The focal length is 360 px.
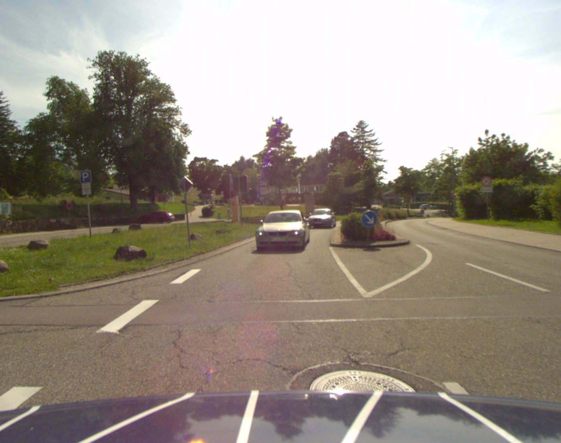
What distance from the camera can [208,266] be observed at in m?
10.5

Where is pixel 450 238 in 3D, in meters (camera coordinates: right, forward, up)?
(7.46, 16.84, -0.74)

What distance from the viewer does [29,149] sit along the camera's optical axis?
5919 cm

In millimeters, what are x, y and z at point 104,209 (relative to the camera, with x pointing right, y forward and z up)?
(-20497, 40762, 1396)

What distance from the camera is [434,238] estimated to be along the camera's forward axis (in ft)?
56.2

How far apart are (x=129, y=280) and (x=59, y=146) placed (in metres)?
70.8

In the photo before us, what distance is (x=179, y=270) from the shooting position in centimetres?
953

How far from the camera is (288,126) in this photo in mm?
35652

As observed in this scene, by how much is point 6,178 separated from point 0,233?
6769cm

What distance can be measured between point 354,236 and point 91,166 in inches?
1418

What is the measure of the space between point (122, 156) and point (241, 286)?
123 feet

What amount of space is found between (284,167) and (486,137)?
20.1 meters

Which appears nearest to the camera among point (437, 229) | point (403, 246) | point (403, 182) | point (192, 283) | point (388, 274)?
point (192, 283)

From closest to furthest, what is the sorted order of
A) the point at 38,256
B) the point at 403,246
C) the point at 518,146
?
the point at 38,256
the point at 403,246
the point at 518,146

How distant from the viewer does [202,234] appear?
707 inches

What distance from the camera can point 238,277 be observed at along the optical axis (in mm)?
8761

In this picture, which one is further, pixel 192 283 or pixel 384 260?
pixel 384 260

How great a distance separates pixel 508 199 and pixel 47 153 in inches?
2550

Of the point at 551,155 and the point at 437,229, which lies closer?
the point at 437,229

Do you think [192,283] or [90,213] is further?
[90,213]

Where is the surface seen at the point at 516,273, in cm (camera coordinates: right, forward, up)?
(522, 862, -115)

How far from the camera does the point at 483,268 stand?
9213mm

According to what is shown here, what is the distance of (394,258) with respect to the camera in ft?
36.4
